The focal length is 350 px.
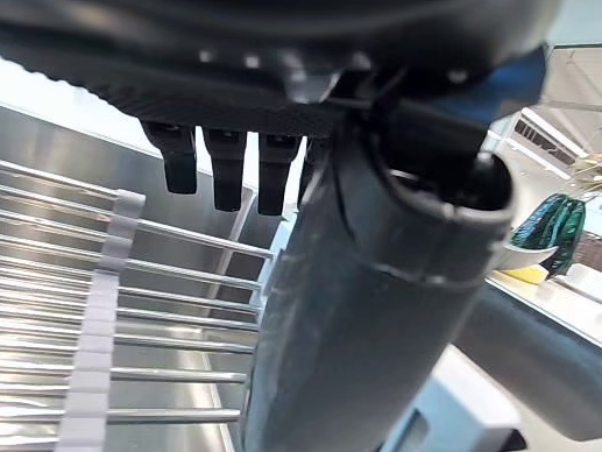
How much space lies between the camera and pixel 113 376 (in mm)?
156

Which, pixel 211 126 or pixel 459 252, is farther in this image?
pixel 211 126

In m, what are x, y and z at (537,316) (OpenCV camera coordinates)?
(0.283, 0.108, 0.435)

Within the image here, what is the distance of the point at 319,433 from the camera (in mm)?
76

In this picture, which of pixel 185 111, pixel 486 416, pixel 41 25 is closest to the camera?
pixel 41 25

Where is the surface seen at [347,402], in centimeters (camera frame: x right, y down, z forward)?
(0.9, 3.4, 7.0)

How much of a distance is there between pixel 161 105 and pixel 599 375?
0.476m

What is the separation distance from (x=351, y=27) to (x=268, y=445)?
0.085m

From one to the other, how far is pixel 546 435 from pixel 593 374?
0.317 meters

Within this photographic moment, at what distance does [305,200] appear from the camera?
64 mm

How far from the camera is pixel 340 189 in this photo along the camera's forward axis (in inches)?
2.18

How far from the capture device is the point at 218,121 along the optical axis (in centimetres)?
7.7

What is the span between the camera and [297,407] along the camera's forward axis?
7.2 cm

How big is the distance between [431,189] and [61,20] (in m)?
0.061

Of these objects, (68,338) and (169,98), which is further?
(68,338)

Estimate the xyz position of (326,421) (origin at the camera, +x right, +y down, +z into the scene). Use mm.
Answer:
(5, 40, 73)

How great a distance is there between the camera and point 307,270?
0.062m

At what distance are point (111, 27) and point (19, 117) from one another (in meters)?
0.340

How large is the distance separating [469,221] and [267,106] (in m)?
0.039

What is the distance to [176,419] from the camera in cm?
15.0

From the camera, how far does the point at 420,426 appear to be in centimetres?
14.5

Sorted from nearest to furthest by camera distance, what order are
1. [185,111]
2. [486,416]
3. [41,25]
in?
1. [41,25]
2. [185,111]
3. [486,416]

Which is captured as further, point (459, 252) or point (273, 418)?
point (273, 418)
